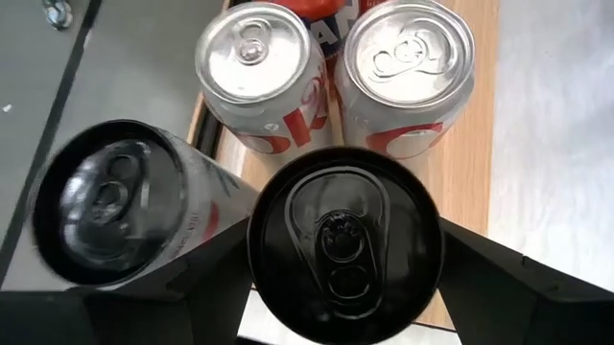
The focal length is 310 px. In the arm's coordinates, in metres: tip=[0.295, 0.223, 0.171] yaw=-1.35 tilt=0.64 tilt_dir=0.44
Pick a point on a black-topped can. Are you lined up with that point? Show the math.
Black-topped can: pixel (346, 243)
Going straight down, the gripper lands at: (338, 230)
Gap right in the picture ≈ 0.004 m
Gap up in the picture ≈ -0.007 m
Picture right, in the arm's axes = (cos(yaw), sin(yaw)) = (cos(-1.35), sin(-1.35)) = (0.219, -0.976)
Picture up, in the arm's axes = (-sin(yaw), cos(yaw)) = (0.976, 0.219)
Move = gap right × picture right + gap up × picture up = 0.004 × (0.219, -0.976) + (-0.007) × (0.976, 0.219) = (-0.006, -0.005) m
Goal = tip + move = (0.295, 0.223) + (-0.006, -0.005) = (0.289, 0.218) m
Distance to move = √((-0.006)² + (-0.005)²) = 0.008 m
Lined up (within 0.02 m)? 0.008 < 0.02, so yes
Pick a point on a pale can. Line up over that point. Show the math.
Pale can: pixel (109, 200)
Going straight down, the gripper lands at: (338, 230)
Gap right in the picture ≈ -0.069 m
Gap up in the picture ≈ 0.007 m
Picture right, in the arm's axes = (cos(yaw), sin(yaw)) = (cos(-1.35), sin(-1.35)) = (0.219, -0.976)
Picture up, in the arm's axes = (-sin(yaw), cos(yaw)) = (0.976, 0.219)
Move = gap right × picture right + gap up × picture up = -0.069 × (0.219, -0.976) + 0.007 × (0.976, 0.219) = (-0.008, 0.069) m
Goal = tip + move = (0.295, 0.223) + (-0.008, 0.069) = (0.287, 0.292) m
Distance to move = √((-0.008)² + 0.069²) = 0.069 m
Lined up to begin with (within 0.02 m)? 0.069 ≥ 0.02, so no
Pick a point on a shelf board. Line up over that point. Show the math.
Shelf board: pixel (476, 144)
Going straight down, the gripper lands at: (338, 230)
Gap right in the picture ≈ 0.097 m
Gap up in the picture ≈ 0.076 m
Picture right, in the arm's axes = (cos(yaw), sin(yaw)) = (cos(-1.35), sin(-1.35)) = (0.219, -0.976)
Picture up, in the arm's axes = (-sin(yaw), cos(yaw)) = (0.976, 0.219)
Move = gap right × picture right + gap up × picture up = 0.097 × (0.219, -0.976) + 0.076 × (0.976, 0.219) = (0.095, -0.078) m
Goal = tip + move = (0.295, 0.223) + (0.095, -0.078) = (0.390, 0.145) m
Distance to move = √(0.095² + (-0.078)²) = 0.123 m
Lined up to begin with (within 0.02 m)? 0.123 ≥ 0.02, so no
